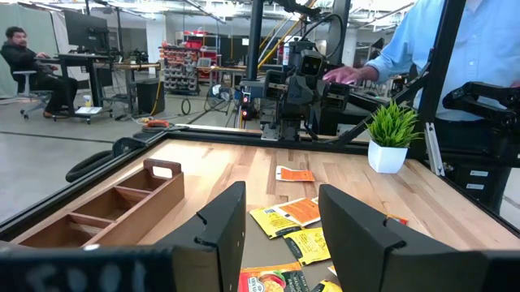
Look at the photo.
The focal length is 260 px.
Prompt: Compared with panning right, does panning the camera left carry more or less chance of the wooden tray at (106,224) blocking the middle of the view?
Response: more

Prompt: Seen from the camera, would moving rightward make the gripper's sideways miss of the orange packet at (288,174) worse?
Response: no

Prompt: Were the orange packet at (288,174) dragged directly away from the gripper, would it drift left or right in this view?
Response: right

Prompt: In a depth image where larger numbers mean farther from the camera, which would have the larger value, the thin yellow packet at (305,242) or the orange packet at (288,174)?
Response: the orange packet

